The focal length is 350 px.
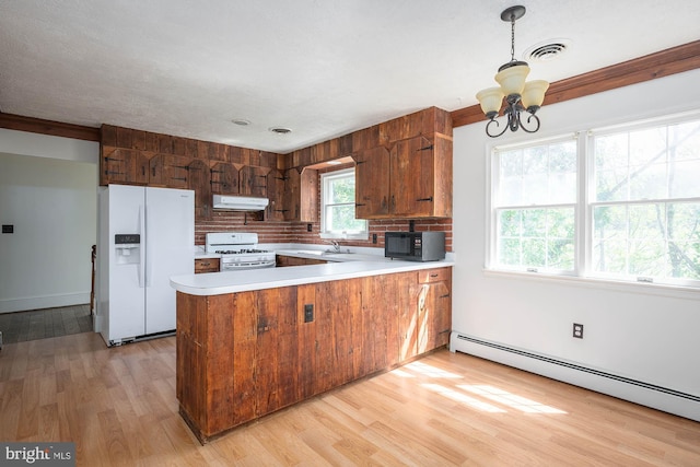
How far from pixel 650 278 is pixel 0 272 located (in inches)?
298

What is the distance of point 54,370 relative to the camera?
3.06m

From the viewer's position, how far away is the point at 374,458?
6.27 feet

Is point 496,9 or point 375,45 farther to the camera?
point 375,45

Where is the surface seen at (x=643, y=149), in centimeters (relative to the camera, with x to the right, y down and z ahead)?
(212, -61, 257)

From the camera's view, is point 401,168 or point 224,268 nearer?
point 401,168

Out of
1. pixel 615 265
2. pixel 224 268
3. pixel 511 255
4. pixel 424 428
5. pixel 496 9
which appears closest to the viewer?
pixel 496 9

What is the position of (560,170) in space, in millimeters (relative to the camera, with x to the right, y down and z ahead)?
(1775, -535, 2992)

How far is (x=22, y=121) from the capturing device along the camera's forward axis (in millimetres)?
3711

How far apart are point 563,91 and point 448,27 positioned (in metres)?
1.42

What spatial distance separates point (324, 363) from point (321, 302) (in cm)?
46

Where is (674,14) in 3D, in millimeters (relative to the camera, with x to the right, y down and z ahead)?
(1778, -1199, 1945)

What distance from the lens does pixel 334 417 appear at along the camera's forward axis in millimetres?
2332

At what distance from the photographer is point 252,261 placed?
481cm

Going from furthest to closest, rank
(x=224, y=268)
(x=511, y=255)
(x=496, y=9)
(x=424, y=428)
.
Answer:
(x=224, y=268), (x=511, y=255), (x=424, y=428), (x=496, y=9)

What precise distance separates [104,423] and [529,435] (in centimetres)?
263

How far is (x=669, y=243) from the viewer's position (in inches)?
96.4

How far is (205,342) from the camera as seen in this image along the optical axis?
202 centimetres

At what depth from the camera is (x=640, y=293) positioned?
8.27 feet

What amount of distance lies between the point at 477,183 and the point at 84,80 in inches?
137

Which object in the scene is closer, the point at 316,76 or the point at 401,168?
the point at 316,76

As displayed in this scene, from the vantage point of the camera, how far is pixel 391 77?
274 cm

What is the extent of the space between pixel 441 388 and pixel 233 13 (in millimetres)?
2884
